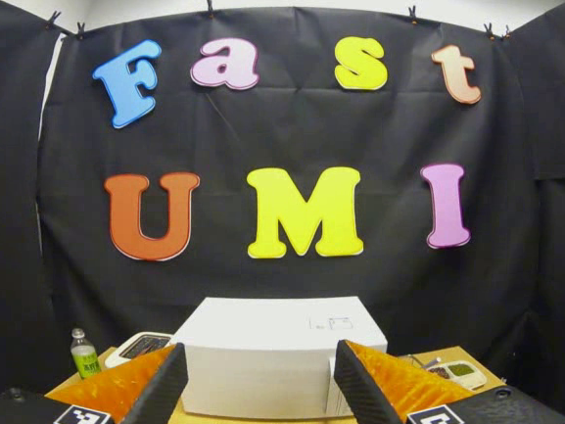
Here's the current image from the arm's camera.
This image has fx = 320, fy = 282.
Can you tell me which is farther away, the white microwave oven at (x=272, y=354) or the divided food tray at (x=464, y=373)?
=> the divided food tray
Straight-line distance, the toaster at (x=140, y=346) to the divided food tray at (x=464, y=373) (cm)? Round it. Write numbers in words.
=> seventy-nine centimetres
Can you tell how far the toaster at (x=140, y=346) is from the camera (cm)? Round it. Write numbers in words.
=> fifty-nine centimetres
